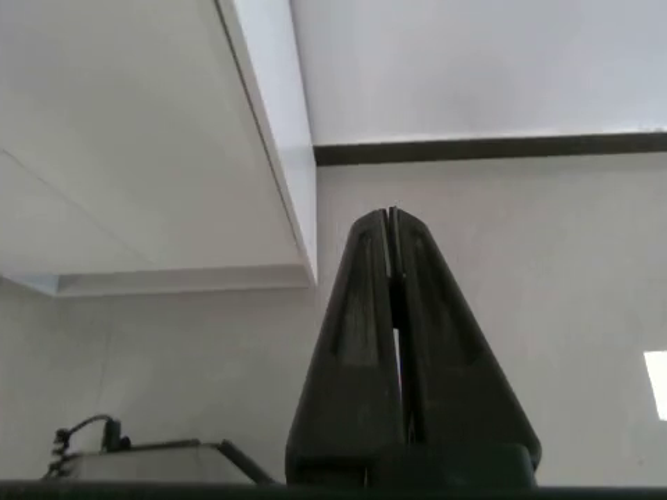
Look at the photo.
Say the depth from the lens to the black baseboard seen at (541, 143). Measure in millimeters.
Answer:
Maybe 933 mm.
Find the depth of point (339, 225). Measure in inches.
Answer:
Depth: 36.3 in.
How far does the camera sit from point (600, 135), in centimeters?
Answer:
About 91.8 cm from the camera.
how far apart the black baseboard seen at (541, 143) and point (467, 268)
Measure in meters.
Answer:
roughly 0.317 m
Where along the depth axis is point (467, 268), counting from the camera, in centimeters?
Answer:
Looks like 88.2 cm.
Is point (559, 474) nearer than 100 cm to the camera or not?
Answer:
Yes.
